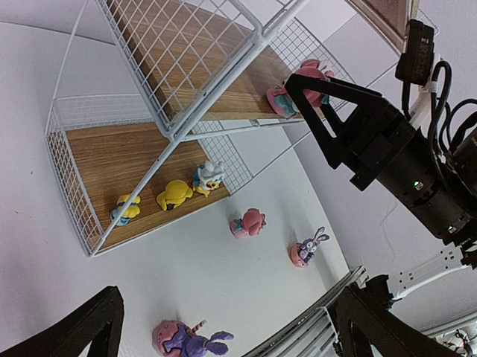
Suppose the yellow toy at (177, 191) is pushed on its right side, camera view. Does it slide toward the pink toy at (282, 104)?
No
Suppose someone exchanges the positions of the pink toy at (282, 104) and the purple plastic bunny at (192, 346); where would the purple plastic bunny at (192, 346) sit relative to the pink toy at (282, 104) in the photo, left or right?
Right
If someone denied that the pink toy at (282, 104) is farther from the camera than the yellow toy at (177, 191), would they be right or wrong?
Right
